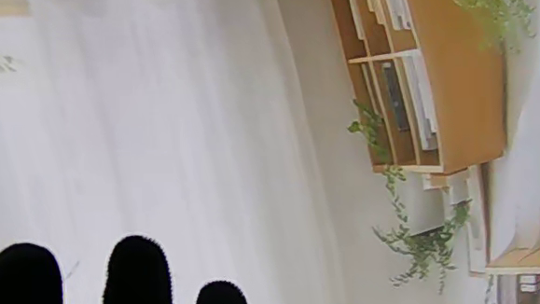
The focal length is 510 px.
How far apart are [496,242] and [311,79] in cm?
37.3

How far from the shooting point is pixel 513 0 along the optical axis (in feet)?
2.38

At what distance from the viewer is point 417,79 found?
0.58m

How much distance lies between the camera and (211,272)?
0.41m

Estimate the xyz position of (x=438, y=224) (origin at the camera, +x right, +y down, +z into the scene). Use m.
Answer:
(0.192, 0.084, 0.579)

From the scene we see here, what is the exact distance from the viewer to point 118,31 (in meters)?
0.42

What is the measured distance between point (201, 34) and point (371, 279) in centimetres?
28.3

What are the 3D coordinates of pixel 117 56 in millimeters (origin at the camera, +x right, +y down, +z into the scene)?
(-121, -74, 414)

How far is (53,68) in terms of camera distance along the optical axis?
1.270 feet

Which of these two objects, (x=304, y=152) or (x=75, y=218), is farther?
(x=304, y=152)

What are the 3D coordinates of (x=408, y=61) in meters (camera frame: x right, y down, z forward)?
(0.152, -0.097, 0.582)

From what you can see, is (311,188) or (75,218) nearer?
(75,218)

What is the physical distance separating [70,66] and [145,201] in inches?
4.57

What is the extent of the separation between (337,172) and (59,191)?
0.835ft

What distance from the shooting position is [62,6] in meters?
0.40

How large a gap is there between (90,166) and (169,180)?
62 millimetres

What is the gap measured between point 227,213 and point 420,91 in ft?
0.91

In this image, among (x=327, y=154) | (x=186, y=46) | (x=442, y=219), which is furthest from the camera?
(x=442, y=219)

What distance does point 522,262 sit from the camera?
752 mm

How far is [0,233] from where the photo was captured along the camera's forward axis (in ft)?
1.12

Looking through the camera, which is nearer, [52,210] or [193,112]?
[52,210]

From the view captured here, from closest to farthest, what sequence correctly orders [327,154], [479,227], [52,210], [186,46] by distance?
[52,210] → [186,46] → [327,154] → [479,227]

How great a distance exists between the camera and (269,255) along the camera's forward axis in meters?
0.44
